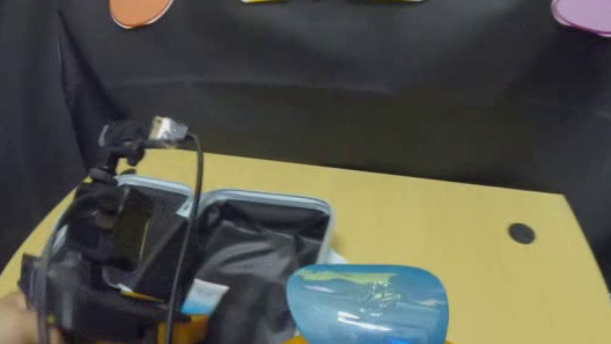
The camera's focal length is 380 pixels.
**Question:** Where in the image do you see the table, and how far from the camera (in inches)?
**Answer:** (502, 309), 17 inches

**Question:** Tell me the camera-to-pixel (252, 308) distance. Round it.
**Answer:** 18 inches

